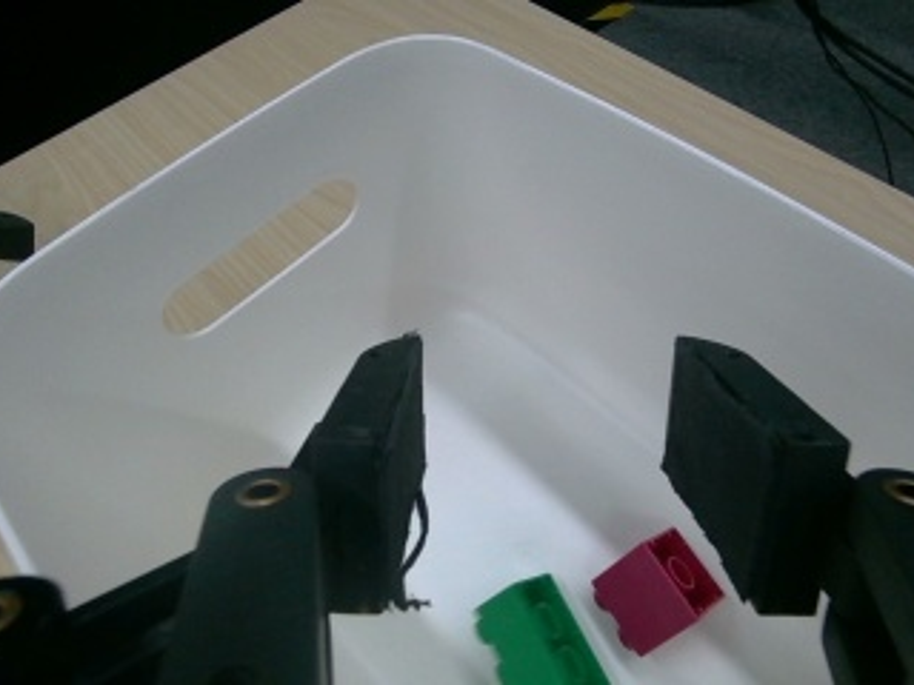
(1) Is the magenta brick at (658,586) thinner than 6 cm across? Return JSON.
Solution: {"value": true}
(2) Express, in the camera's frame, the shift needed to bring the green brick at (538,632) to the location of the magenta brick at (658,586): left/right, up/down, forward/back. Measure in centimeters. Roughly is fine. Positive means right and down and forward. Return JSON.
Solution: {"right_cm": 4, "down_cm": -2, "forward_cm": 0}
